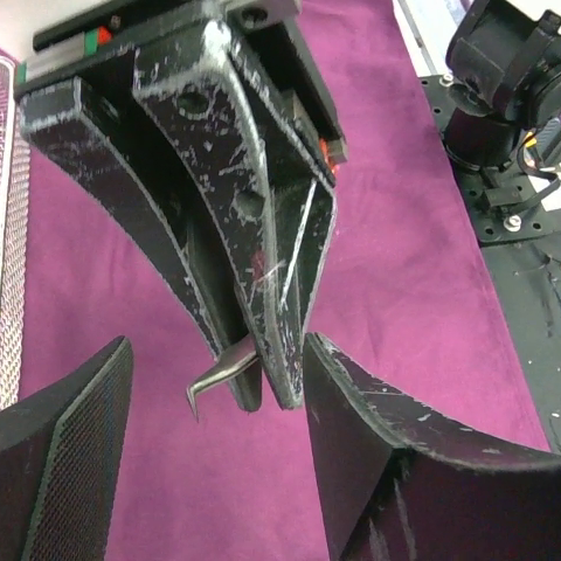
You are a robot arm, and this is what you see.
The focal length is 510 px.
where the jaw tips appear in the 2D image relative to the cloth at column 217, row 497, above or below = above
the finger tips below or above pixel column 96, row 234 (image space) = below
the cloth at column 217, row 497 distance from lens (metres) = 0.333
